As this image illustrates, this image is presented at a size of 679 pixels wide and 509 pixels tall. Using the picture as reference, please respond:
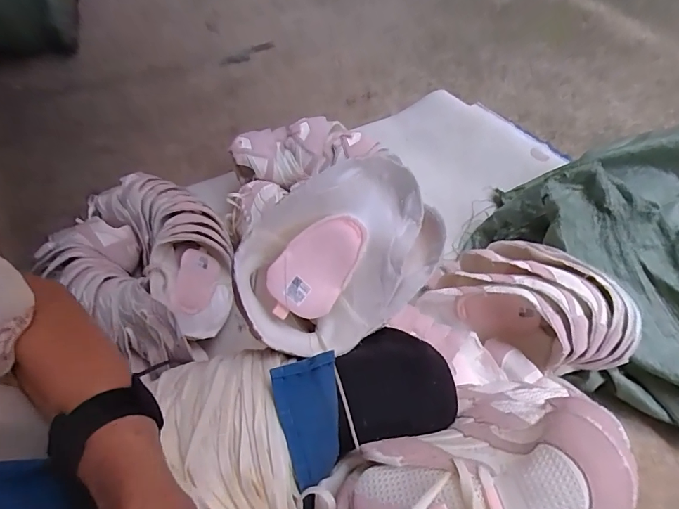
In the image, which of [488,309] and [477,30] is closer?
[488,309]

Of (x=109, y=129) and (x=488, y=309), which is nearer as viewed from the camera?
(x=488, y=309)

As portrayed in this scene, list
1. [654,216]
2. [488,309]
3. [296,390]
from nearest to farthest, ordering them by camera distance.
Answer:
1. [296,390]
2. [488,309]
3. [654,216]

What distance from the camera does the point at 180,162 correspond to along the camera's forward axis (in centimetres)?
128.6

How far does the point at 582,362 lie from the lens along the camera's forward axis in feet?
2.14

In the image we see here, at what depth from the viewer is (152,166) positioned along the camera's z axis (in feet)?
4.25

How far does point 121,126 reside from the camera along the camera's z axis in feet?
4.39

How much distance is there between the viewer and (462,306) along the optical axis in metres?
0.71

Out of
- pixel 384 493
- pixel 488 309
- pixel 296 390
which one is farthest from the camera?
pixel 488 309

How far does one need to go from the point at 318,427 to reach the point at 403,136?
980mm

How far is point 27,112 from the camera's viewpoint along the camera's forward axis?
1.37m

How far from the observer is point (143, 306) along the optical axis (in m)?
0.73

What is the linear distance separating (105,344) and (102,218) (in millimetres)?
726

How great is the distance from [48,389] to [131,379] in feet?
0.17

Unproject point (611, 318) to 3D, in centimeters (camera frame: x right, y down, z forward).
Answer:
(39.2, 9.3, 61.2)

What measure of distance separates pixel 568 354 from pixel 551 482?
0.38 meters

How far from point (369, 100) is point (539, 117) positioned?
1.719 ft

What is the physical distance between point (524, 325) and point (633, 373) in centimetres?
24.7

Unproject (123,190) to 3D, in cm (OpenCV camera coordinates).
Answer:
(-48.8, -14.5, 95.6)

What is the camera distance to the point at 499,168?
1.10 meters

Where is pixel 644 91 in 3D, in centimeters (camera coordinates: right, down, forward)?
(94.2, -50.4, 130.7)

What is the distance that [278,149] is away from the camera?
0.98 meters

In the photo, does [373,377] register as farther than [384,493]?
Yes
